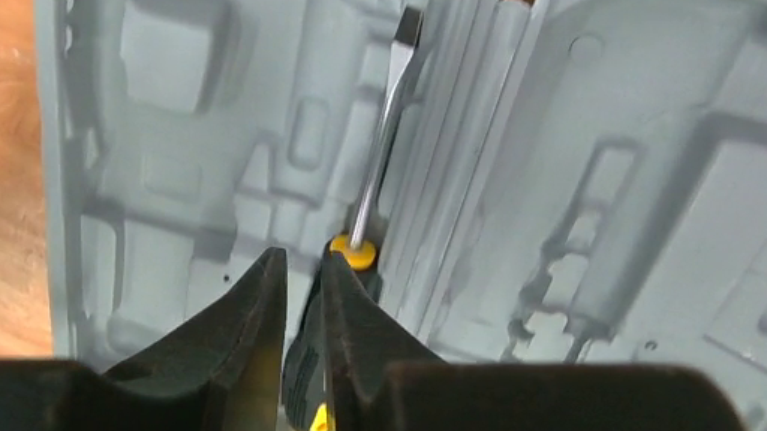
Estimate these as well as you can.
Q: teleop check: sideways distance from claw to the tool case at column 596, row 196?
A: From here, 87 millimetres to the right.
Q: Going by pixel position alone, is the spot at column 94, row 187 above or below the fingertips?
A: In the camera image, the spot at column 94, row 187 is above the fingertips.
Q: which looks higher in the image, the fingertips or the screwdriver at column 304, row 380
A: The fingertips are higher in the image.
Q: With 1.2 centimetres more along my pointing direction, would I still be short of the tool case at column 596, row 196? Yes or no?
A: Yes.
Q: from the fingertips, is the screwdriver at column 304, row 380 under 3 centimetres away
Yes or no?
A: No.
